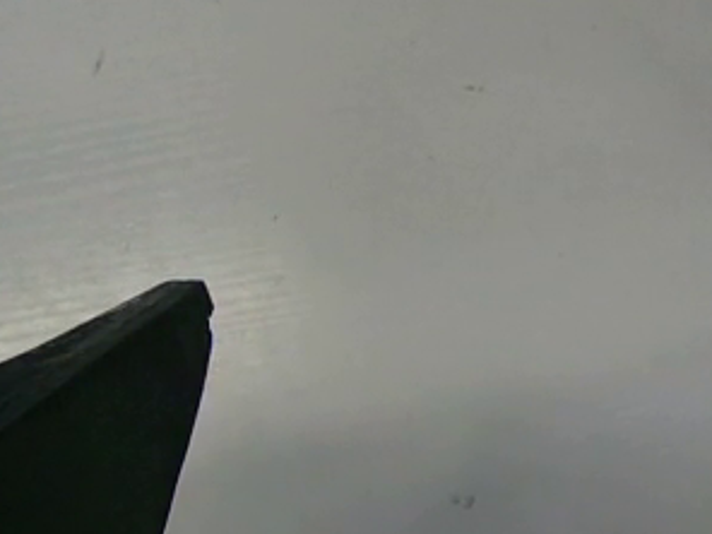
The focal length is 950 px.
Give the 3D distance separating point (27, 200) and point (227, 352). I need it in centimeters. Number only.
8.9

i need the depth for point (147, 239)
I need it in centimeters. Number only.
35.7

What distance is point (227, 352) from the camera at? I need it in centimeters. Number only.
35.5

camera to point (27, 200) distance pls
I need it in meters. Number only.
0.355

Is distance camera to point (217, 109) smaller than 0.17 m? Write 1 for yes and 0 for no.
0

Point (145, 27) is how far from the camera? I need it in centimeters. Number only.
36.7

